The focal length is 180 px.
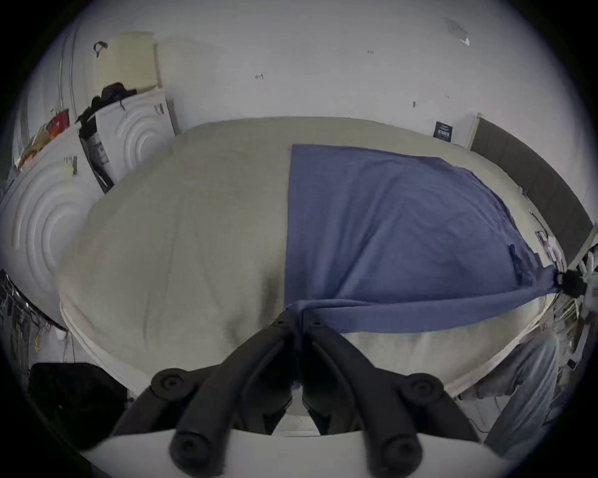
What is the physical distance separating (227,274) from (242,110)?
3.671 ft

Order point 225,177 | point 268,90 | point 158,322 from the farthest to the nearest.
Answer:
point 268,90 → point 225,177 → point 158,322

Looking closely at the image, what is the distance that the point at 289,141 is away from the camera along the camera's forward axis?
1.539 ft

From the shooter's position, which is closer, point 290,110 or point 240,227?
point 240,227

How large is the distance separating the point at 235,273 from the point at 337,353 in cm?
14.8

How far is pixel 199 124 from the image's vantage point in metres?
0.91

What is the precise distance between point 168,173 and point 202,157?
0.346 ft

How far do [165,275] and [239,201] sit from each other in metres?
0.16

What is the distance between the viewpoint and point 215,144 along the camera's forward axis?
485mm

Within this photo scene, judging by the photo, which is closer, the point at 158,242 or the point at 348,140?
the point at 158,242

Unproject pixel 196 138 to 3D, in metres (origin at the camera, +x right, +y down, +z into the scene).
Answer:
(-0.446, -0.440, 0.597)

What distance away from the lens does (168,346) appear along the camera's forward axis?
0.417ft

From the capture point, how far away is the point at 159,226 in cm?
23.3

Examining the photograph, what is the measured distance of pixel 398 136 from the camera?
62.4 centimetres

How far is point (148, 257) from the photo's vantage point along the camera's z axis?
0.630 ft

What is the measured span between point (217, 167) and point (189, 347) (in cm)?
36.7

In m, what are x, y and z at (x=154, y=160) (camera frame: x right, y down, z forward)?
(-0.542, -0.298, 0.469)

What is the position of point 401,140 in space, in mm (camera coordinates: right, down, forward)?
(414, -406, 568)

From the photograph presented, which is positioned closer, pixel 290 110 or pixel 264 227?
pixel 264 227

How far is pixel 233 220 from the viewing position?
239 mm

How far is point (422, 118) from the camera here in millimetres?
815

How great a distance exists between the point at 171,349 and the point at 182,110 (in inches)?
53.99

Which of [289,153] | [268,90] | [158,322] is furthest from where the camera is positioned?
[268,90]
